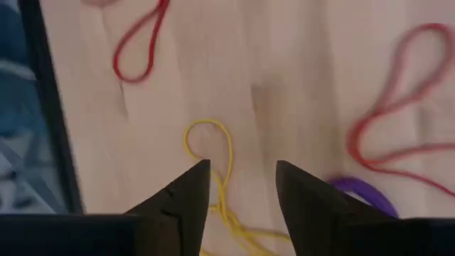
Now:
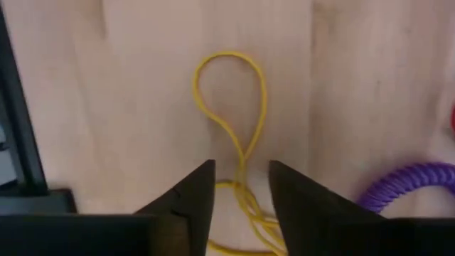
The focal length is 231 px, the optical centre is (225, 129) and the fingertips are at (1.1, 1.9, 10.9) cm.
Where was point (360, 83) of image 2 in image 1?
[288, 130]
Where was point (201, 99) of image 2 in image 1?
[189, 149]
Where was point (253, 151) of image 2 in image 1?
[228, 182]
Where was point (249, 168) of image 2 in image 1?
[228, 195]
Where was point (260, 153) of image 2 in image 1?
[233, 183]
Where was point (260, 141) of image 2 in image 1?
[231, 175]
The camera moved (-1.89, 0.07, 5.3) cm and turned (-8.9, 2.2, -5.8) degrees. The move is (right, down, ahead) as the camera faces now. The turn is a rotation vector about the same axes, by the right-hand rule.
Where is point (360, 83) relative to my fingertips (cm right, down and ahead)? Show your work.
Same point in image 1: (288, 130)
Lens distortion: small
With the camera's turn undone = (288, 130) rotated by (8.9, -2.2, 5.8) degrees = (280, 100)
Parallax in x = 280 - 360 = -80 px
Pixels from centre = 280 - 225 = 55 px
Depth = (focal length * move right - pixels from centre * move ahead) / parallax = (231 * (-1.89) - 55 * 5.3) / (-80) = (-436.59 - 291.5) / (-80) = -728.09 / (-80) = 9.1 cm
Right of the camera = (x - centre x) * depth / focal length = (360 - 225) * 9.1 / 231 = 5.3 cm
Down from the camera = (y - centre y) * depth / focal length = (83 - 129) * 9.1 / 231 = -1.8 cm
From the fingertips = (right, down, depth) - fingertips = (5.3, -1.8, 9.1) - (1.1, 1.9, 10.9) = (4.2, -3.7, -1.8) cm
Between the fingers? no
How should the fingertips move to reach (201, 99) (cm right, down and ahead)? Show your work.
Same point in image 1: (189, 149)
Lens distortion: small
With the camera's turn undone = (189, 149) rotated by (8.9, -2.2, 5.8) degrees = (180, 109)
Parallax in x = 180 - 201 = -21 px
Pixels from centre = 180 - 225 = -45 px
Depth = (focal length * move right - pixels from centre * move ahead) / parallax = (231 * (-1.89) - (-45) * 5.3) / (-21) = (-436.59 - (-238.5)) / (-21) = -198.09 / (-21) = 9.4 cm
Right of the camera = (x - centre x) * depth / focal length = (201 - 225) * 9.4 / 231 = -1.0 cm
Down from the camera = (y - centre y) * depth / focal length = (99 - 129) * 9.4 / 231 = -1.2 cm
From the fingertips = (right, down, depth) - fingertips = (-1.0, -1.2, 9.4) - (1.1, 1.9, 10.9) = (-2.1, -3.1, -1.5) cm
Between the fingers? no
